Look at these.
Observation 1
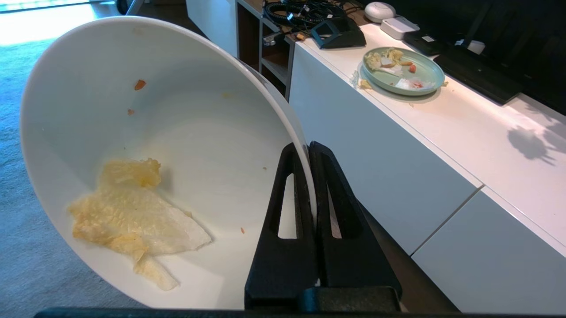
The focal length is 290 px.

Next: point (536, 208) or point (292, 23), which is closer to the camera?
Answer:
point (536, 208)
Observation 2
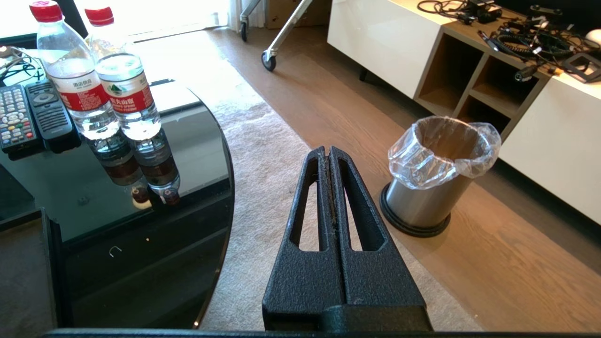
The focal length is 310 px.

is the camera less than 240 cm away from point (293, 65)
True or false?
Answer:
true
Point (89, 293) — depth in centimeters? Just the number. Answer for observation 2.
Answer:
34.6
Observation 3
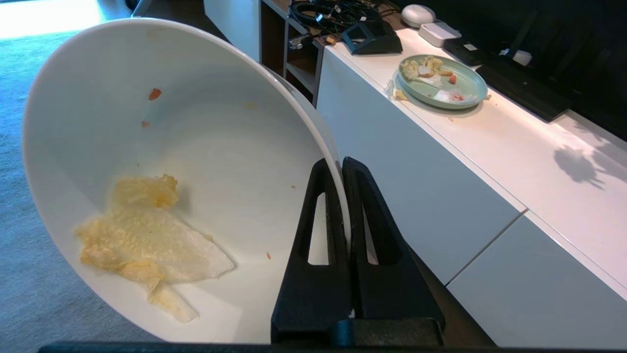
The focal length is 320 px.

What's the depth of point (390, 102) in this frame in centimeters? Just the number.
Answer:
67.0
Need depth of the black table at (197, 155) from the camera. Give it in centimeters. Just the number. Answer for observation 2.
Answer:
50.3
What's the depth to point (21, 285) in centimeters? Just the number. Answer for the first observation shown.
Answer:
70.8
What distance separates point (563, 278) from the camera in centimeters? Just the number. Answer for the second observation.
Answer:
87.9
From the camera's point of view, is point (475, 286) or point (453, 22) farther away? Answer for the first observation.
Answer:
point (453, 22)
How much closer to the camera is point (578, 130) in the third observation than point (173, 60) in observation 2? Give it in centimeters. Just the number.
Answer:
92.8
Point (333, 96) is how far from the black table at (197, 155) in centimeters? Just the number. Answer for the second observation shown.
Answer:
106.7
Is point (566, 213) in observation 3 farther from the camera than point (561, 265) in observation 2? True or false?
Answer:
false
